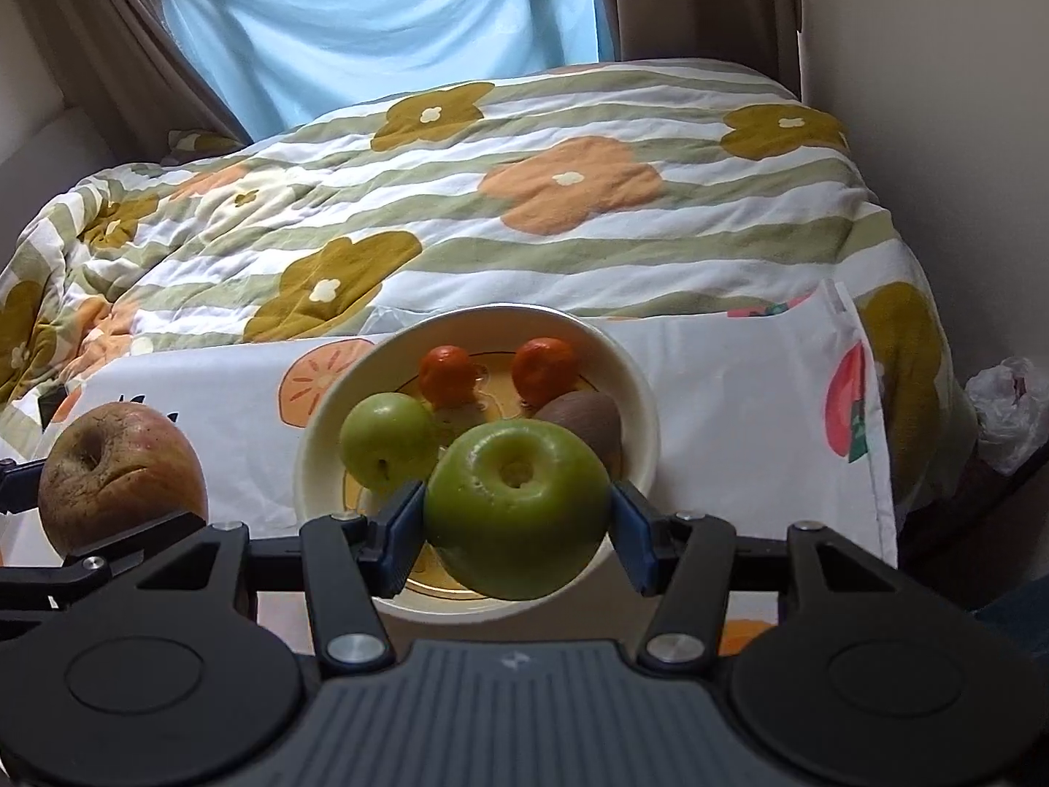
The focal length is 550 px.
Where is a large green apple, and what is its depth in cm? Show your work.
Location: (516, 498)
Edges: (425, 509), (609, 509)
Apparent span = 609 - 425 = 184 px
True span ≈ 4.3 cm
Depth = focal length · true span / apparent span = 550 · 4.3 / 184 = 12.9 cm
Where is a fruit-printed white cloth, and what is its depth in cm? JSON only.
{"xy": [771, 422], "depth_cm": 28.7}
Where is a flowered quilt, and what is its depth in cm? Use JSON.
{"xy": [638, 187], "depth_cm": 78.9}
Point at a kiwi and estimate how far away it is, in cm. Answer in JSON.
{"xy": [589, 415], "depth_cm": 27.2}
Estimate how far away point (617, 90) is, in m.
1.006
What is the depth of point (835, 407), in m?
0.271
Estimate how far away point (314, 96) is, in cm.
149.9
